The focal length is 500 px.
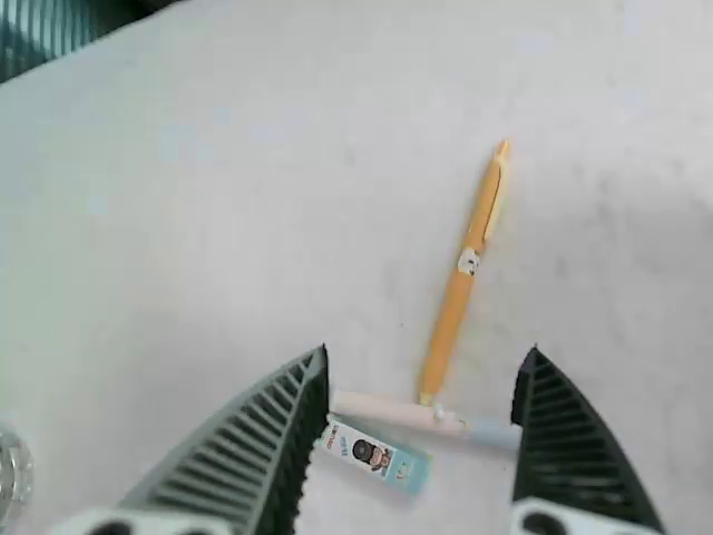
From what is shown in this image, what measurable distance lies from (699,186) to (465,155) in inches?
4.47

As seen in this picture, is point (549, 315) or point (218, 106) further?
point (218, 106)

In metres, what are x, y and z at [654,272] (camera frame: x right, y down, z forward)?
(0.141, 0.001, 0.240)

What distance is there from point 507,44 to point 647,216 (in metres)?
0.125

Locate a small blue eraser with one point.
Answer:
[377, 455]

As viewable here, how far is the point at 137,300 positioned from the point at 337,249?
0.447ft

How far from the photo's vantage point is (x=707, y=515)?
8.45 inches

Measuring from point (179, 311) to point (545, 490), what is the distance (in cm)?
26.7

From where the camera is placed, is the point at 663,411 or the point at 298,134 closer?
the point at 663,411

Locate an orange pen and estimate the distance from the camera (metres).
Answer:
[464, 275], 0.255 metres

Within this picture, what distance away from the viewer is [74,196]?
354mm

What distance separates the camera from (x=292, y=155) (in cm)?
31.1

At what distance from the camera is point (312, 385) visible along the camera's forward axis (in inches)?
4.63

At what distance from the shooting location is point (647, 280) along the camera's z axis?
0.240 m

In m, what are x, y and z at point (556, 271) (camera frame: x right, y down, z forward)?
(0.100, 0.001, 0.253)

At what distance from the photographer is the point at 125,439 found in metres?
0.305

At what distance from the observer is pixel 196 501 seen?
0.269 ft

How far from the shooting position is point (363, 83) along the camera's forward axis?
1.012 feet
